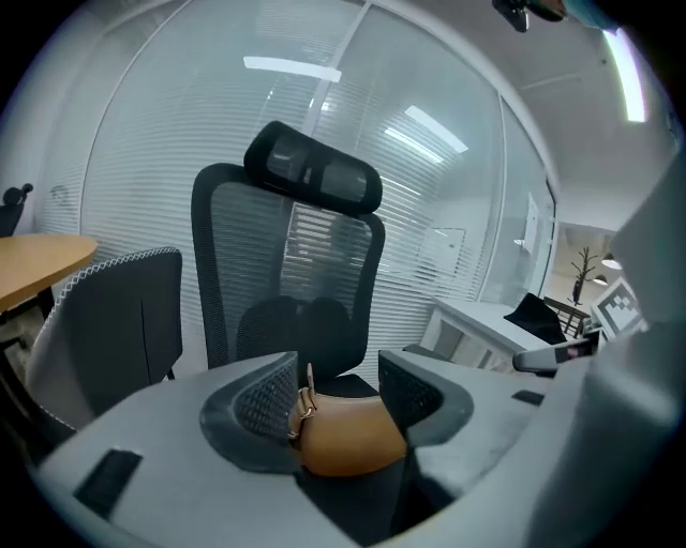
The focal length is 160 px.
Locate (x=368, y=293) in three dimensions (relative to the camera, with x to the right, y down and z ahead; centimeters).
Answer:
(7.8, 6.4, 49.6)

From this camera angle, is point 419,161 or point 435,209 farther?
point 435,209

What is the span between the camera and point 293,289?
36.8 centimetres

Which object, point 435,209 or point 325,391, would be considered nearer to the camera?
point 325,391

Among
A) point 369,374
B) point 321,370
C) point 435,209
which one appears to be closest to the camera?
point 321,370

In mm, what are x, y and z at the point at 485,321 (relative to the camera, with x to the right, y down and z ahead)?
(522, 178, 470)

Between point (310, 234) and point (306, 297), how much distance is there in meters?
0.154

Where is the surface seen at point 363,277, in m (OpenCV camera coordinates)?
(0.063, 0.013, 0.485)

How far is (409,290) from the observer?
64.4cm

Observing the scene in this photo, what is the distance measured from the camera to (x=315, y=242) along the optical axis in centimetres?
39.9

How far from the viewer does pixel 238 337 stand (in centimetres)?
29.5

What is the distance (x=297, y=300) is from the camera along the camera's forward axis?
1.221 ft

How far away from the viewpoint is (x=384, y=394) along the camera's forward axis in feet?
0.276

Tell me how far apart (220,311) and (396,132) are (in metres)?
0.765

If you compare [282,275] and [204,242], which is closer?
[204,242]

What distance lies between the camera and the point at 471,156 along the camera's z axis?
567mm

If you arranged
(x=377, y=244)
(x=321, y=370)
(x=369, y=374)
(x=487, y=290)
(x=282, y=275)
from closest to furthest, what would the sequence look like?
1. (x=282, y=275)
2. (x=321, y=370)
3. (x=377, y=244)
4. (x=369, y=374)
5. (x=487, y=290)

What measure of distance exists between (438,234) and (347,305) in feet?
1.630

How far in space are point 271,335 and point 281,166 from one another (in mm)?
380

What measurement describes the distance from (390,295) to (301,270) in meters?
0.389

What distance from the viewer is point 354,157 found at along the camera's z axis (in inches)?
16.17

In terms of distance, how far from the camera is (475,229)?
2.214 ft

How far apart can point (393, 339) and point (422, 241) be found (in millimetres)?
448
